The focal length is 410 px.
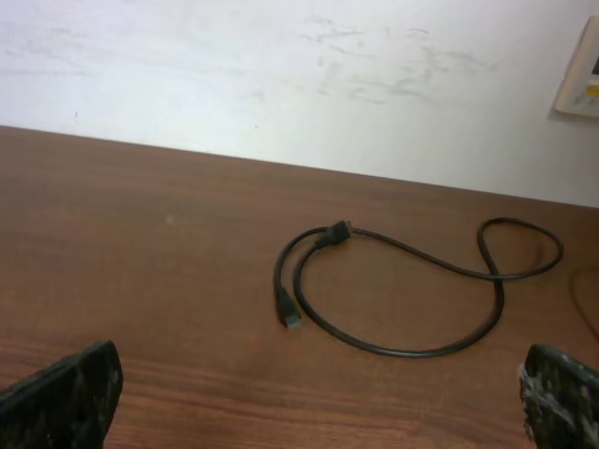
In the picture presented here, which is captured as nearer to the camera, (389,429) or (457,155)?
(389,429)

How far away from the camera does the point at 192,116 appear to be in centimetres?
59.8

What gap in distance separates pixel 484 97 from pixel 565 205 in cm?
23.0

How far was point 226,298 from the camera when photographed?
1.170 ft

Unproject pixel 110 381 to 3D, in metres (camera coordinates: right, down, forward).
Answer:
(-0.043, 0.036, 0.094)

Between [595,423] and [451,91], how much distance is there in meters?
0.556

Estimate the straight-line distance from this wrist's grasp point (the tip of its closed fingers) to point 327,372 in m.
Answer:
0.219

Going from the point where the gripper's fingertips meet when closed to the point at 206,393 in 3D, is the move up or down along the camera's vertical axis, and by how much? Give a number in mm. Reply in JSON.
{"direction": "down", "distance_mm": 79}

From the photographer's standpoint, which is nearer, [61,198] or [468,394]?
[468,394]

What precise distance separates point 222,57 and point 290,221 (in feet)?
0.823

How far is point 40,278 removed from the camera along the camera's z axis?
1.163ft

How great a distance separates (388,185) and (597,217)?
0.326 m

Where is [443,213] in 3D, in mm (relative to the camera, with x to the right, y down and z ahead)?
(197, -15, 545)

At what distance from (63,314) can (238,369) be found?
14.6cm

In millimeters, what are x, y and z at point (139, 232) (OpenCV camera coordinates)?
(-165, 8, 429)

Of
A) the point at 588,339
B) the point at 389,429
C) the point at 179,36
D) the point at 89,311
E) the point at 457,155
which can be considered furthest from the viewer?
the point at 457,155

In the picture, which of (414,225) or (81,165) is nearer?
(414,225)

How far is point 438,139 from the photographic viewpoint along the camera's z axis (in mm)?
589

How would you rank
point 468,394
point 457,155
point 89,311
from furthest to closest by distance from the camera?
point 457,155, point 89,311, point 468,394

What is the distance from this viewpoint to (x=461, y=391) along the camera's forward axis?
29.7 centimetres

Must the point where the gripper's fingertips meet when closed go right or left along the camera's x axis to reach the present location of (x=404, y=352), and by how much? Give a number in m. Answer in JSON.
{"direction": "right", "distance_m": 0.080}

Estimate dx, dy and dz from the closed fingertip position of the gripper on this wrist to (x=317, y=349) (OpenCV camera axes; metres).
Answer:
(0.010, 0.064, 0.223)

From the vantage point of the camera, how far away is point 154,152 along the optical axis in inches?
23.81

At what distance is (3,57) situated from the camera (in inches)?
22.65

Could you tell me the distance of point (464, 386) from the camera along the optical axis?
0.301 m

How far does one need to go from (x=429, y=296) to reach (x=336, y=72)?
1.086 ft

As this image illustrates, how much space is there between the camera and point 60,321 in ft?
1.038
